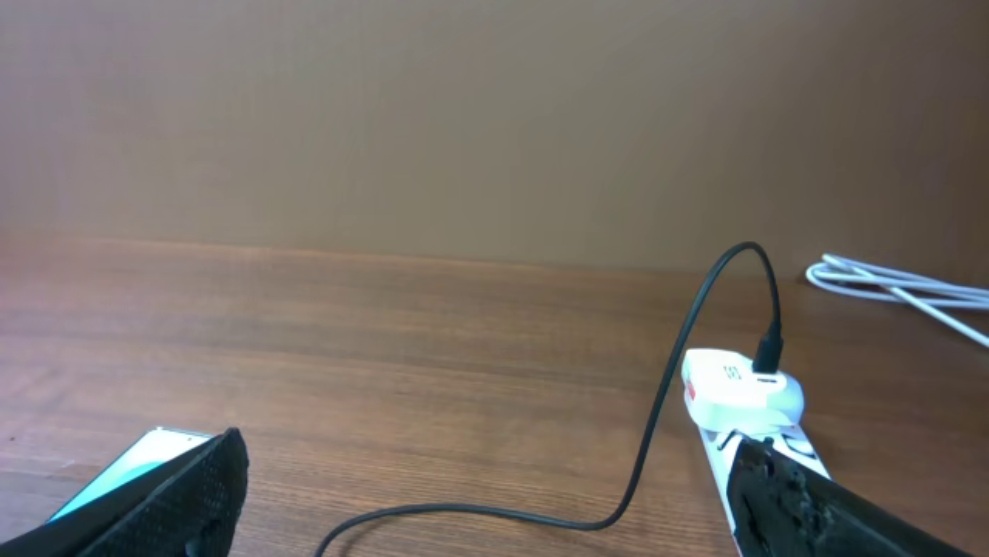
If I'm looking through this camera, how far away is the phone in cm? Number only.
33.8
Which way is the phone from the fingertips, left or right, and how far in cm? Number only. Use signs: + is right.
-22.3
